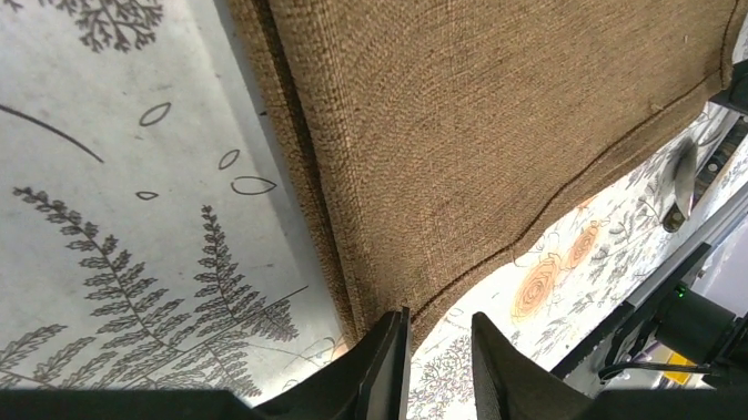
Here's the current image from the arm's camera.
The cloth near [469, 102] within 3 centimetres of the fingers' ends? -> nope
